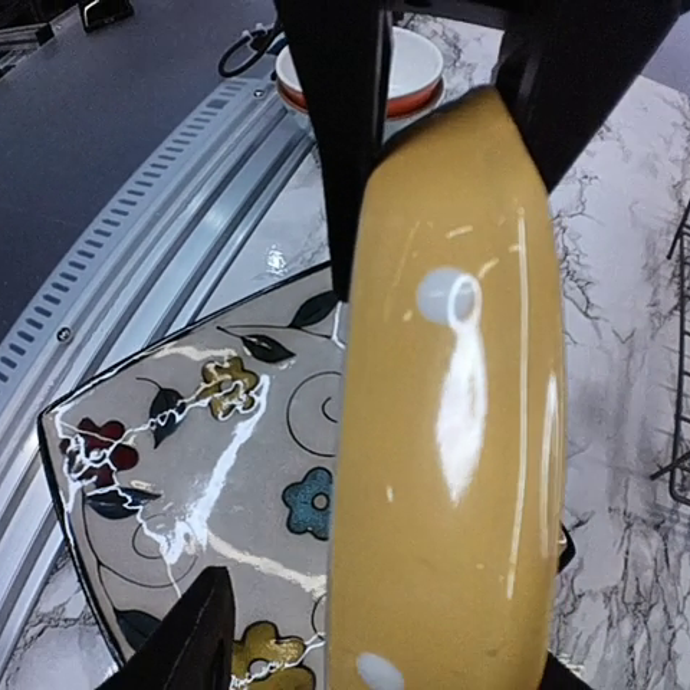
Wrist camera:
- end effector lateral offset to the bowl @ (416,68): 6 centimetres to the right.
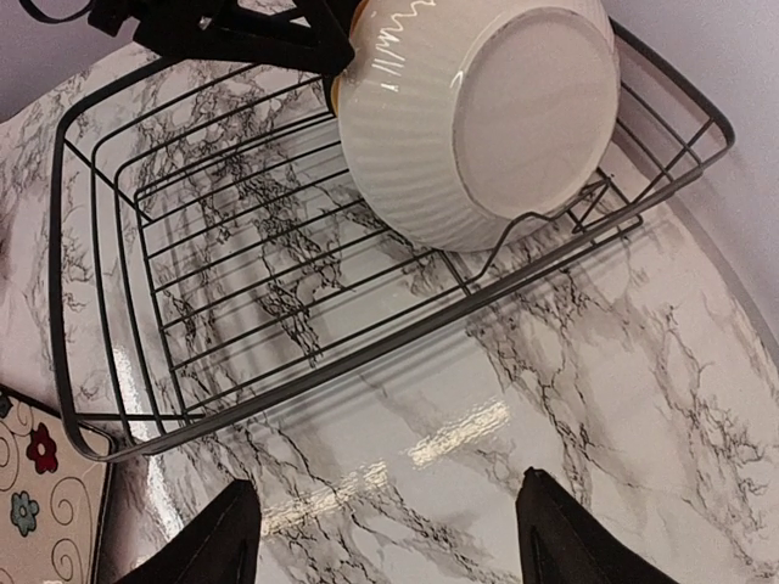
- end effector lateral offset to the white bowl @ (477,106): 4 centimetres to the right.
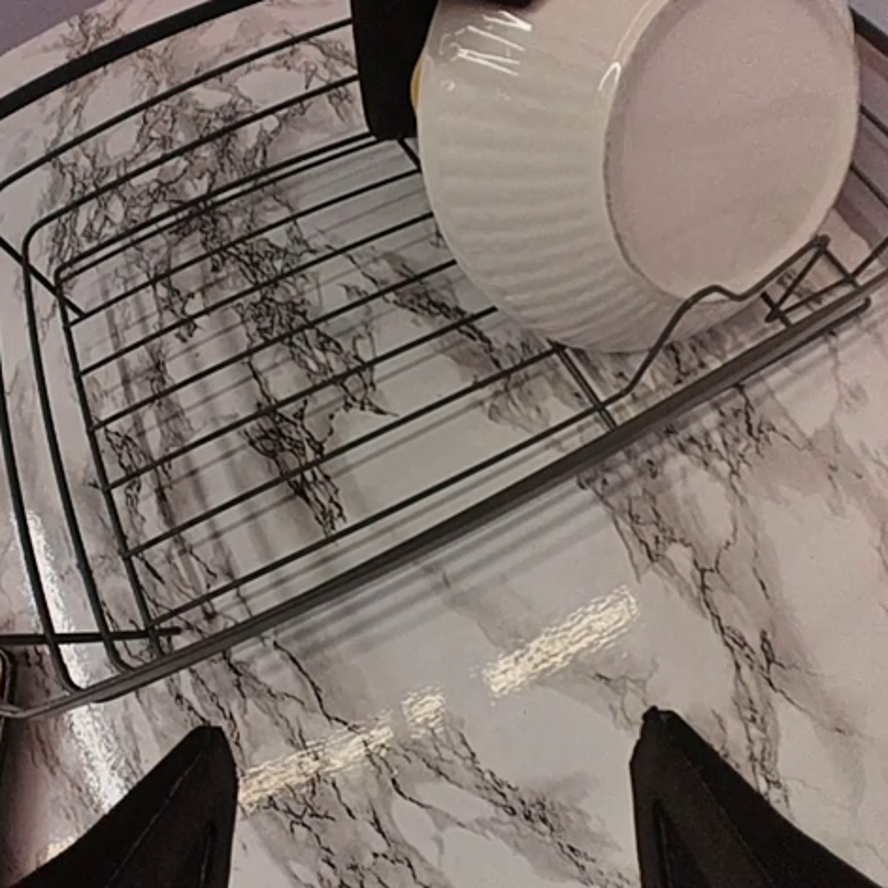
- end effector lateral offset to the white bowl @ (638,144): 6 centimetres to the right.
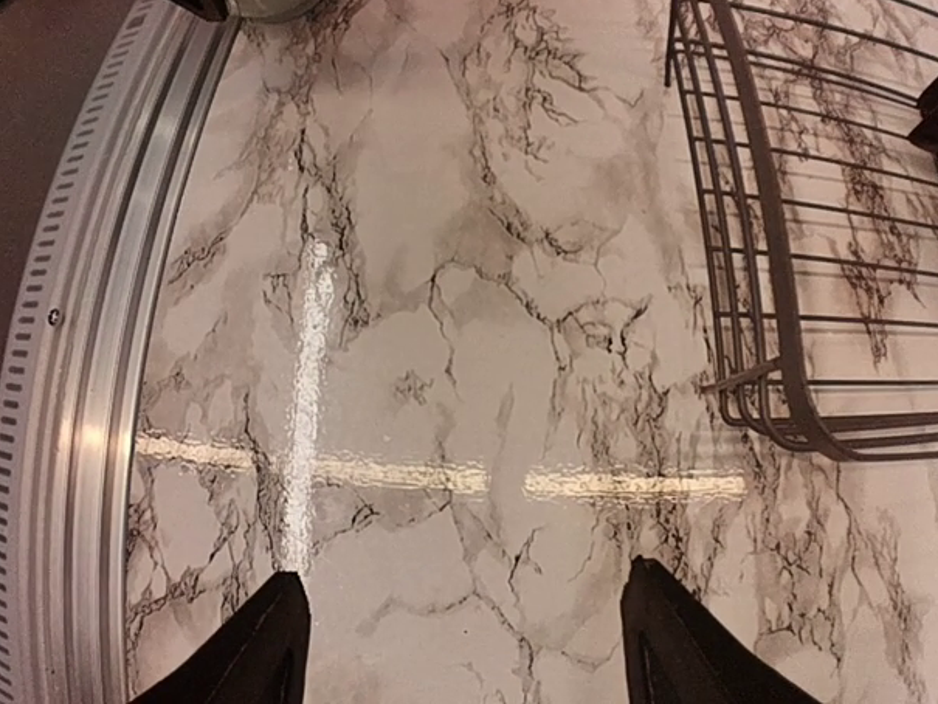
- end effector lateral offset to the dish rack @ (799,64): 22 centimetres to the right.
